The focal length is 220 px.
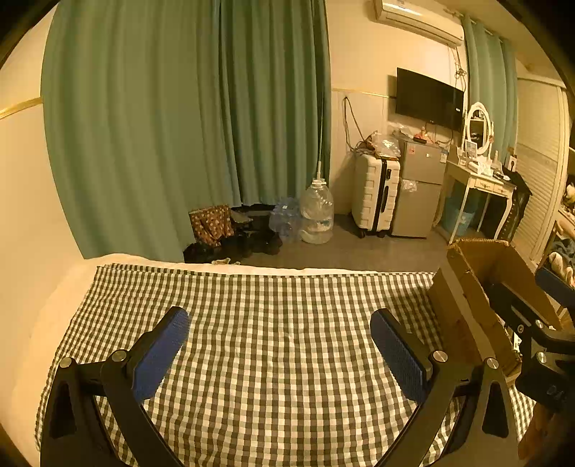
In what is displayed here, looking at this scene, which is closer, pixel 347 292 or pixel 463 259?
pixel 463 259

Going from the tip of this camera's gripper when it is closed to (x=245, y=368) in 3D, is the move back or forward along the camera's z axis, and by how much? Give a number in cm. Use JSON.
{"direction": "forward", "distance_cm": 18.2}

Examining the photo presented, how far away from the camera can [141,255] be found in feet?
2.92

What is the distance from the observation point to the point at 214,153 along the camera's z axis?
165.7cm

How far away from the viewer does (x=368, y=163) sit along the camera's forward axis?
1378mm

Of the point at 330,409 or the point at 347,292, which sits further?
the point at 347,292

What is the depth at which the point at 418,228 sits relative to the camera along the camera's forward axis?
62.23 inches

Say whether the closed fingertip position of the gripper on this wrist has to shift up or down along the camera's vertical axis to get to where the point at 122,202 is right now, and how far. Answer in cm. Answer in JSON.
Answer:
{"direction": "up", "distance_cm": 21.8}

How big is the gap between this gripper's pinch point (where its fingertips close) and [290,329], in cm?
26.8

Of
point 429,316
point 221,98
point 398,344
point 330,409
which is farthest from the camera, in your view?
point 221,98

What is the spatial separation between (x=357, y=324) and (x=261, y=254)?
1188 mm

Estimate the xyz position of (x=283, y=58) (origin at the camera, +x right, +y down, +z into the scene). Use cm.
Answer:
(4.6, -157.9, 136.7)

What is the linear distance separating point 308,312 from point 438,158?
1.63 metres

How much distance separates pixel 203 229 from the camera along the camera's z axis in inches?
61.24

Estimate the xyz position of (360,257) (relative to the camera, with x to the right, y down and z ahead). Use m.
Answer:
(0.578, 0.079, 1.489)

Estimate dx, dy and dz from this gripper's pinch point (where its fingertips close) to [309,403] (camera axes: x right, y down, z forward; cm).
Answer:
(4.5, 19.5, 13.2)

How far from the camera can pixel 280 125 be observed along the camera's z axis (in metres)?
1.70

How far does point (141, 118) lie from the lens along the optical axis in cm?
75.2

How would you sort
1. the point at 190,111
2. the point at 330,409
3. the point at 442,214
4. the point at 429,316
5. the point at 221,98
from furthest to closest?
1. the point at 442,214
2. the point at 221,98
3. the point at 190,111
4. the point at 429,316
5. the point at 330,409

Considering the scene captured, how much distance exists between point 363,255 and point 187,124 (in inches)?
59.49

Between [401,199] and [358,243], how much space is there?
48.3 centimetres

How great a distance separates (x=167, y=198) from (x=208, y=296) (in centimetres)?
91.2

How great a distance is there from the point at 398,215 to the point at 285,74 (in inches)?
58.71

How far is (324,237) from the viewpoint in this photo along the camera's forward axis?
1.60 meters

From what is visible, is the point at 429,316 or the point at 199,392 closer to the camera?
the point at 199,392

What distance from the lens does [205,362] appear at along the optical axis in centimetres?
31.8

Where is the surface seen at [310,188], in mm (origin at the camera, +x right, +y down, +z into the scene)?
(221, -402, 1486)
